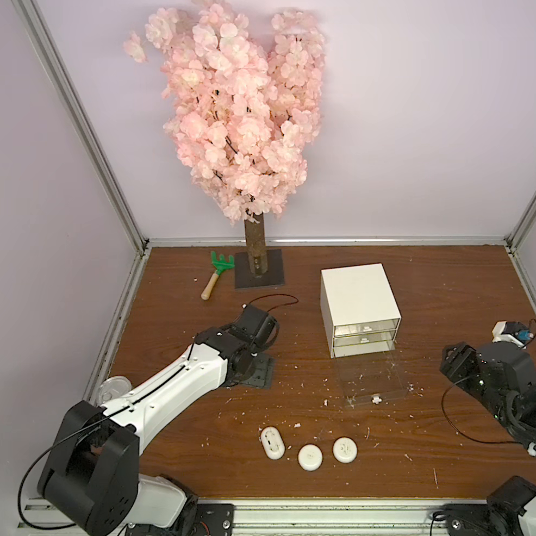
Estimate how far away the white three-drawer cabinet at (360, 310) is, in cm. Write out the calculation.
Actual size ~ 17.0 cm
Edge pixels: (324, 314), (396, 305)
Apparent size = sqrt((396 - 324)**2 + (314 - 305)**2) = 73 px
Focal length ~ 390 px
Distance from the camera = focal length * actual size / apparent size = 390 * 17.0 / 73 = 90.8 cm
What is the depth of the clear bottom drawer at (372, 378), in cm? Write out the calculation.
Actual size ~ 16.0 cm
Edge pixels: (340, 384), (405, 373)
Apparent size = sqrt((405 - 340)**2 + (384 - 373)**2) = 66 px
Distance from the camera = focal length * actual size / apparent size = 390 * 16.0 / 66 = 94.5 cm
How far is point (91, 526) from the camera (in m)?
0.419
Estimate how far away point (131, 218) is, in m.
1.185
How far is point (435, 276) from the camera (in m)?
1.152
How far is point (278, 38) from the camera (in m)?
0.749
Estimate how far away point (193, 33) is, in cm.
59.2
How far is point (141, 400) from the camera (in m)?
0.484
